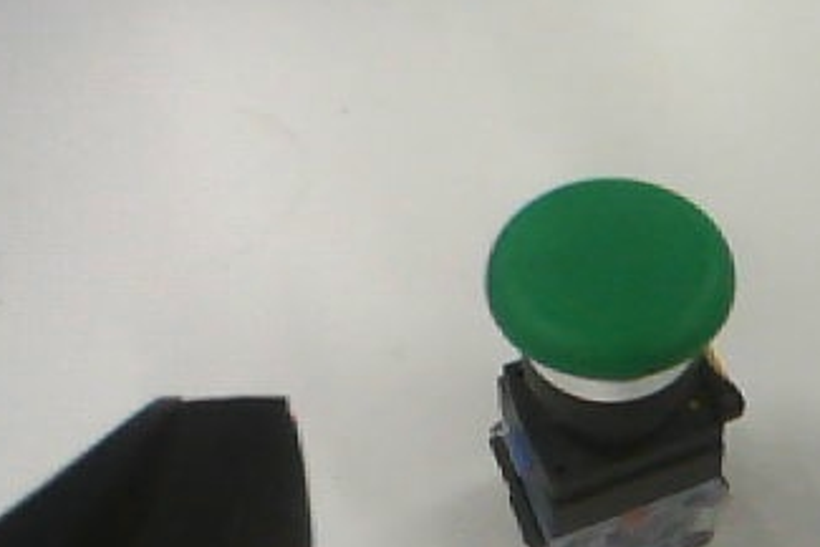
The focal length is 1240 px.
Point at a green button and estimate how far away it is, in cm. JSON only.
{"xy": [609, 283], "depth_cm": 18.6}
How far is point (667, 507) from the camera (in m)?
0.219
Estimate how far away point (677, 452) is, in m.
0.209
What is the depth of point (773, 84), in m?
0.328
